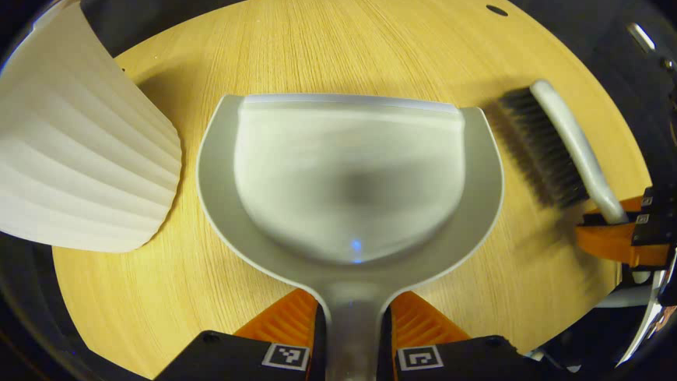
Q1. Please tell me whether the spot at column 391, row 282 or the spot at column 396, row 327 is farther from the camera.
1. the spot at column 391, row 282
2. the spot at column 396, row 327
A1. 1. the spot at column 391, row 282

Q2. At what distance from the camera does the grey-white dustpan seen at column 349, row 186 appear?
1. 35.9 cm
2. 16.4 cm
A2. 2. 16.4 cm

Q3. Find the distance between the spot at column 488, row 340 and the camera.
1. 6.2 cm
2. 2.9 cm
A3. 1. 6.2 cm

